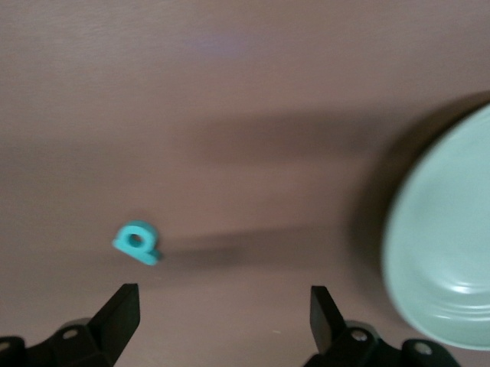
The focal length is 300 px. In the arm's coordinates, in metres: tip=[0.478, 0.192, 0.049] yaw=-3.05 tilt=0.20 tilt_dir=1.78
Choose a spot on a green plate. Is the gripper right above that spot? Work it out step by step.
Green plate: pixel (452, 252)
Spot straight below the gripper: (229, 243)
Error right in the picture: about 0.164 m
Error up in the picture: about -0.009 m
Picture right, in the arm's axes = (cos(yaw), sin(yaw)) = (cos(-3.05), sin(-3.05)) = (-0.996, -0.091)
Picture up, in the arm's axes = (-sin(yaw), cos(yaw)) = (0.091, -0.996)
Move = error right * picture right + error up * picture up = 0.164 * (-0.996, -0.091) + (-0.009) * (0.091, -0.996) = (-0.164, -0.006) m
Goal = tip + move = (0.478, 0.192) + (-0.164, -0.006) = (0.314, 0.186) m
Distance to move = sqrt((-0.164)^2 + (-0.006)^2) = 0.164 m
Lined up (within 0.02 m)? 0.164 >= 0.02, so no
